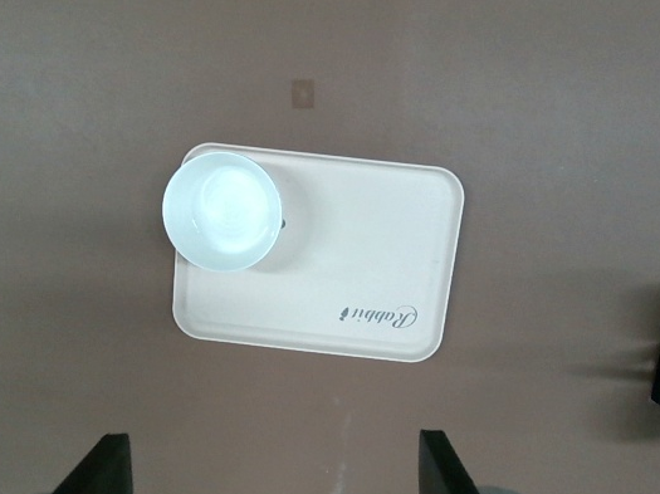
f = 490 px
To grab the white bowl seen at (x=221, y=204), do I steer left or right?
Aligning the TCP with the white bowl requires a shift to the left.
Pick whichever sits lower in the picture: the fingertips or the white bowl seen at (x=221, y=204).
In the picture, the fingertips appear lower than the white bowl seen at (x=221, y=204).
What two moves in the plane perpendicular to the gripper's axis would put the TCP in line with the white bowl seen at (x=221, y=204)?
The alignment correction needed for the white bowl seen at (x=221, y=204) in the gripper frame is 8.2 centimetres left and 8.7 centimetres up.
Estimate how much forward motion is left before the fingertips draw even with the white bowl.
The remaining forward travel before the fingers are even with the white bowl is 36.5 centimetres.
